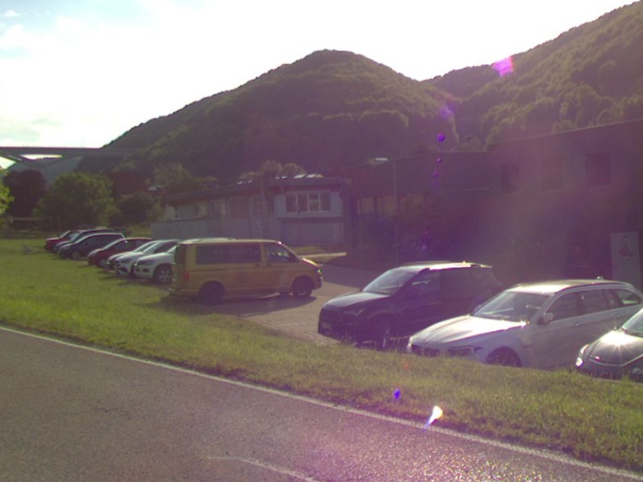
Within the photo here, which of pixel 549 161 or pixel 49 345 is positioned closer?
pixel 49 345

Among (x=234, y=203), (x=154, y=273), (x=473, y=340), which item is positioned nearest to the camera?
(x=473, y=340)

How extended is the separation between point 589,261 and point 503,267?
12.7ft

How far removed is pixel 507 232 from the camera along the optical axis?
105 ft

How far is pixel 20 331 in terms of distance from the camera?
1163 cm

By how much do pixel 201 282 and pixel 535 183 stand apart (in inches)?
531

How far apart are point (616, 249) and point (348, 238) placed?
2192 centimetres

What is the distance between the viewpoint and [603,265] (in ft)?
88.3

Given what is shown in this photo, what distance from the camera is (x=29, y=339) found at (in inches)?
421

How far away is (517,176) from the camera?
32837 mm

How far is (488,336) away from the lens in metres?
11.7

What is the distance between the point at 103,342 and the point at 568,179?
21.7 metres

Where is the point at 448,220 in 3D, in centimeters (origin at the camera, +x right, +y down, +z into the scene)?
(540, -82, 3249)

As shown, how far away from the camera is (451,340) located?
1187 cm

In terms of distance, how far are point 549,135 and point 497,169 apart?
3.52 metres

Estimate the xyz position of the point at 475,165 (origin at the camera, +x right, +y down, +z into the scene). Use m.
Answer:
(7.39, -3.50, 36.76)

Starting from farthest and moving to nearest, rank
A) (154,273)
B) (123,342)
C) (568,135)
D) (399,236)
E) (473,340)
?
1. (399,236)
2. (154,273)
3. (568,135)
4. (473,340)
5. (123,342)

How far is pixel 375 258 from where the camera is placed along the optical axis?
38.3m

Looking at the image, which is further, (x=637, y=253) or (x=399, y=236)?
(x=399, y=236)

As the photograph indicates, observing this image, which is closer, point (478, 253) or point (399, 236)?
point (478, 253)

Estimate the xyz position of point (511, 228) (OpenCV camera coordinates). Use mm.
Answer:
(7146, -480, 28883)

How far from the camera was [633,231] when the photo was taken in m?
25.5

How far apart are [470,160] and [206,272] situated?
16555 mm
